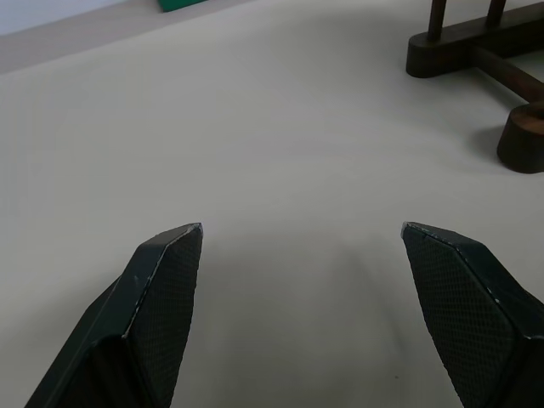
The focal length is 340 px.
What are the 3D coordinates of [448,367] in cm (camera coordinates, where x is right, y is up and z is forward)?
(4.0, -3.7, 7.5)

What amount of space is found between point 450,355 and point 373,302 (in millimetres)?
32

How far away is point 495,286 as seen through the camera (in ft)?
0.207

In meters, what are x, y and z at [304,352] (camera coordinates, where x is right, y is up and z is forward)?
(0.010, -0.043, 0.099)

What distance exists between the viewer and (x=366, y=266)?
114 millimetres

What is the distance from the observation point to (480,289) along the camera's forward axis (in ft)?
0.210

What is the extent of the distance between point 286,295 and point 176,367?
0.151ft

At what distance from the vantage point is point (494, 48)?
19.7cm

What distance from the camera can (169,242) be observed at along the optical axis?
0.078 metres

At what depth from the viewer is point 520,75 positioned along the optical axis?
0.165 m

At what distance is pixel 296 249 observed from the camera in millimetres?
123

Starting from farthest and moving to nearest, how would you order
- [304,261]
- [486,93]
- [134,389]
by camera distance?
[486,93] → [304,261] → [134,389]

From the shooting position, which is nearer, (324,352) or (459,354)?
(459,354)

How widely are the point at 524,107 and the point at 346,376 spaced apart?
0.131 metres

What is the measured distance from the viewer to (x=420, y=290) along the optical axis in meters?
0.090

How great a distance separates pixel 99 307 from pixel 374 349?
73 mm

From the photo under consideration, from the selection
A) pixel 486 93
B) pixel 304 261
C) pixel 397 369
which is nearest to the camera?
pixel 397 369

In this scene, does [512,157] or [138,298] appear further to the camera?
[512,157]

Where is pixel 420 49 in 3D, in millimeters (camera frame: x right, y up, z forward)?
(88, 93, 197)

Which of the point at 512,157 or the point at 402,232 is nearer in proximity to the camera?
the point at 402,232

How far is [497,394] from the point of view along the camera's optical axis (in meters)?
0.061

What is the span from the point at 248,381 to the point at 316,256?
4.7 cm

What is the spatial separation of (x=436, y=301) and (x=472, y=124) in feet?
0.385
